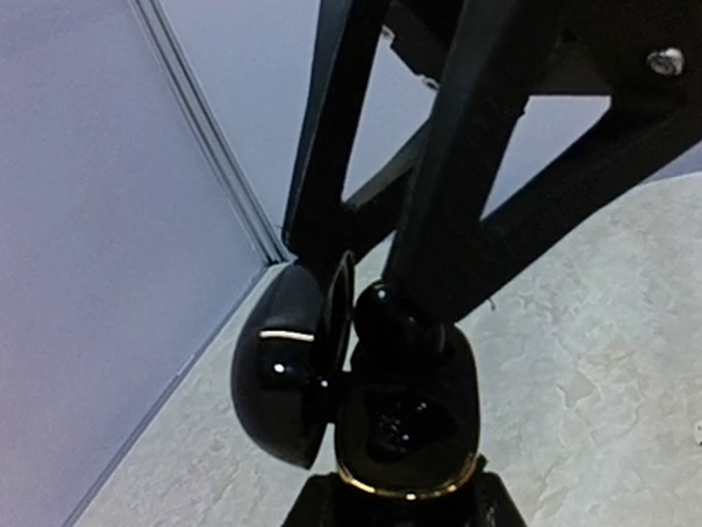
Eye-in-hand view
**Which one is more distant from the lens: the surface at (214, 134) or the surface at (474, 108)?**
The surface at (214, 134)

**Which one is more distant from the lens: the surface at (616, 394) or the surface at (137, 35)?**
The surface at (137, 35)

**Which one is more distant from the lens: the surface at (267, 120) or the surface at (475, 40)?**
The surface at (267, 120)

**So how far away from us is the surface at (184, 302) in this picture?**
843 mm

